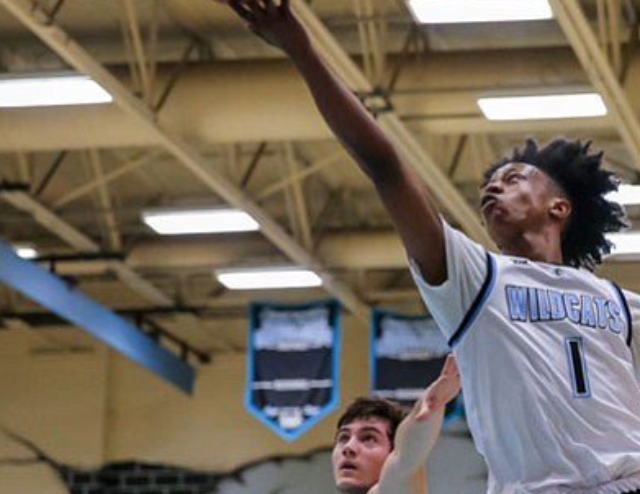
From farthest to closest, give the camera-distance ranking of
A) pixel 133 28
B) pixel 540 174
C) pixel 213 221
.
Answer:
pixel 213 221 > pixel 133 28 > pixel 540 174

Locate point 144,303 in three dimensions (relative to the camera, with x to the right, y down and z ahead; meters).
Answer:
(-2.19, 0.71, 24.97)

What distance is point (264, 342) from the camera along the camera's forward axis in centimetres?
2033

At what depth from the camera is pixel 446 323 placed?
495 centimetres

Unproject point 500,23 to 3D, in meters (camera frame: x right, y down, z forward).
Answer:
(1.53, -1.90, 16.88)

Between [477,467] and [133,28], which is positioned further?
[477,467]

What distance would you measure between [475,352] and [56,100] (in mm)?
11949

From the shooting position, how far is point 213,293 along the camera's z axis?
78.8ft

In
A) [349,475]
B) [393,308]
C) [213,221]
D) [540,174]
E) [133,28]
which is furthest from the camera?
[393,308]

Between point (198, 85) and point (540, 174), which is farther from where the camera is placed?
point (198, 85)

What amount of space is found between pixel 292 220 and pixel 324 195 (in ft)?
5.79

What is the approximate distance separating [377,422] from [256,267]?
48.4 feet

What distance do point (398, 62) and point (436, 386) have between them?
11284 millimetres

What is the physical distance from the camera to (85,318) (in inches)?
809

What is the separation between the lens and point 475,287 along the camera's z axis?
4873mm

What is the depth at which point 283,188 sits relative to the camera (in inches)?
829

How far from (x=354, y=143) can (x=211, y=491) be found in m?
20.1

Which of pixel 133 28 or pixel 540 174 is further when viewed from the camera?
pixel 133 28

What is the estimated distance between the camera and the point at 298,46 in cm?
447

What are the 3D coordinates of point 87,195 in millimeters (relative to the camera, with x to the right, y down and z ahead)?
(-2465, -547, 21151)

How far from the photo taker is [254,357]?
797 inches

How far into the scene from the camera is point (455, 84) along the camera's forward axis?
1622 centimetres

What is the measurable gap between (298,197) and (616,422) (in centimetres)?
1448
